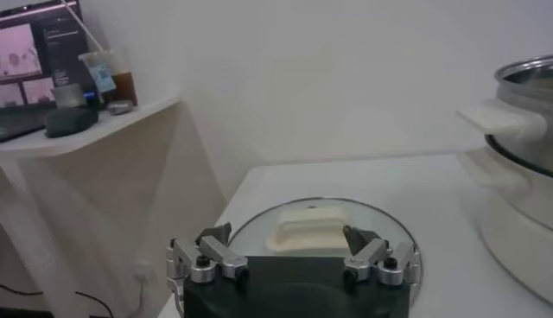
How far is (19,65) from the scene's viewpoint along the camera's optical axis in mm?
764

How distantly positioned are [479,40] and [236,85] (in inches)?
20.08

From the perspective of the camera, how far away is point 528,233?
28.6cm

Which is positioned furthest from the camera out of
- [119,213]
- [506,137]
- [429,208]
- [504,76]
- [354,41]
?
[119,213]

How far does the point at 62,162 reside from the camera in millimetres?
919

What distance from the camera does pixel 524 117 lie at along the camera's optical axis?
0.25 metres

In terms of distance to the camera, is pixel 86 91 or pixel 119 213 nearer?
pixel 86 91

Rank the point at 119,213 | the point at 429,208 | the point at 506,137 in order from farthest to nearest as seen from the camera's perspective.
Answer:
the point at 119,213 → the point at 429,208 → the point at 506,137

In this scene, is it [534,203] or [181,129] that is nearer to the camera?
[534,203]

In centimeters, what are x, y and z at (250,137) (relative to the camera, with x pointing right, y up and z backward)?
(-7.1, 5.7, -72.5)

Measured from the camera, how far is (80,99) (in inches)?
27.25

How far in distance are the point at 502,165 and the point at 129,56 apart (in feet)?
2.60

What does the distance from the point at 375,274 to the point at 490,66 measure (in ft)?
1.97

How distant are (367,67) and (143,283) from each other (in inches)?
42.35

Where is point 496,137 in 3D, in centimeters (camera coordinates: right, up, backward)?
(24.4, 2.5, -31.4)

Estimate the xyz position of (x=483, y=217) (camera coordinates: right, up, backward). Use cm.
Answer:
(27.4, -7.6, -37.5)

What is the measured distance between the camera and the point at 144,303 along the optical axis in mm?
1130

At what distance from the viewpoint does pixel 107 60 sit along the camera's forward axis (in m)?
0.60

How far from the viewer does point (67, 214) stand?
3.321 feet

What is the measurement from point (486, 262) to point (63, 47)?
97.7cm

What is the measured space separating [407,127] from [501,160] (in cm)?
34.8

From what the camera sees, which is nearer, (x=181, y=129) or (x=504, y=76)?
(x=504, y=76)

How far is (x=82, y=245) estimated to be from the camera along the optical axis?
1.07 m
